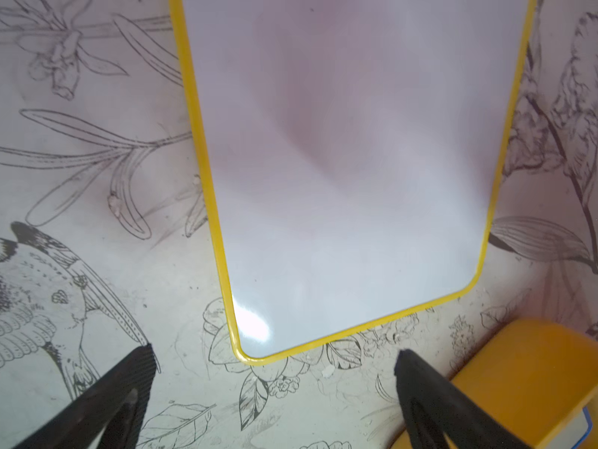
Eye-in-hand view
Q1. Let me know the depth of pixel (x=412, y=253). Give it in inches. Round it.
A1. About 8 in from the camera.

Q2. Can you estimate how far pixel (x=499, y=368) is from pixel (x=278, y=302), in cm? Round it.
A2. Around 22 cm, point to point.

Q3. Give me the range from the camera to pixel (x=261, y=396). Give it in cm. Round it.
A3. I'd estimate 19 cm.

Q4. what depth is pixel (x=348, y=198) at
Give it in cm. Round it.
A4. I'd say 16 cm.

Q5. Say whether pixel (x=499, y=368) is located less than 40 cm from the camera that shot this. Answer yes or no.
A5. Yes

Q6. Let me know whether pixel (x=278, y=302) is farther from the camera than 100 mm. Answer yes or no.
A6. Yes

